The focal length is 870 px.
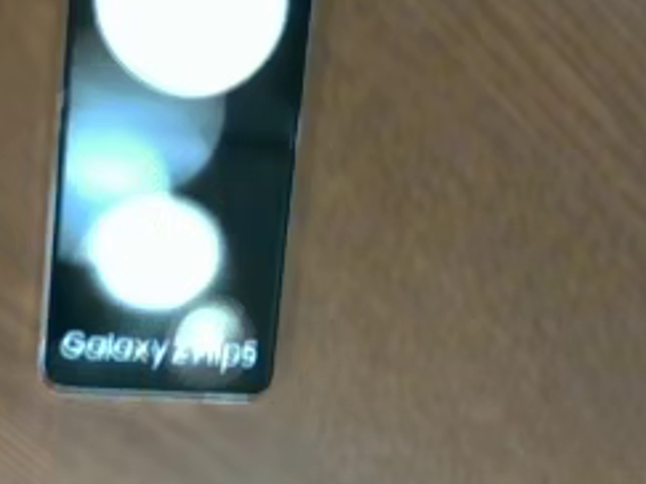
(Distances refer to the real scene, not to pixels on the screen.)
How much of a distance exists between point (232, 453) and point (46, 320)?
7.4cm

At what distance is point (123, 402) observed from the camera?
0.852 feet

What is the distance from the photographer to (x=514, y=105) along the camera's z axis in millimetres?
294

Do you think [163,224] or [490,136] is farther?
[490,136]

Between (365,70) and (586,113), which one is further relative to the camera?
(586,113)

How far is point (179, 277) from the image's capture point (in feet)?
0.85

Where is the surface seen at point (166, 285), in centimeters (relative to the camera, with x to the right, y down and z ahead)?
(-4.7, 1.3, 25.7)

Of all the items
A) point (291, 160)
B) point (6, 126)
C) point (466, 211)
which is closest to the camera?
point (6, 126)

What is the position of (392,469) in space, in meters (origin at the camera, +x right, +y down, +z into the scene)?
(0.022, 0.075, 0.292)

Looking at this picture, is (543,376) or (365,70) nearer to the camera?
(365,70)

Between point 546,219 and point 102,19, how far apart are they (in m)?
0.16

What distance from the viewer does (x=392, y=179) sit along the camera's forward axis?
283 mm

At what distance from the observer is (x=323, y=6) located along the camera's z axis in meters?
0.27

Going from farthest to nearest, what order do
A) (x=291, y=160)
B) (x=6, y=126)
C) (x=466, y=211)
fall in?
(x=466, y=211)
(x=291, y=160)
(x=6, y=126)

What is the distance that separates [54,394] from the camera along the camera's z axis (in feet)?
0.83

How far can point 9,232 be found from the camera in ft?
0.80

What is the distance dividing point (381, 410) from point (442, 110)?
98 millimetres

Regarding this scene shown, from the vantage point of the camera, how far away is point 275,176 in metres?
0.26

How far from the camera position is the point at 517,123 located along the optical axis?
0.968ft

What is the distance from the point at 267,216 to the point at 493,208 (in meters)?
0.08

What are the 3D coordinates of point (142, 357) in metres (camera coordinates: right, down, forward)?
(-0.054, 0.035, 0.255)

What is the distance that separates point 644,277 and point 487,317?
5.7 centimetres

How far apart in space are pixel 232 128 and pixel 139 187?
3.3cm
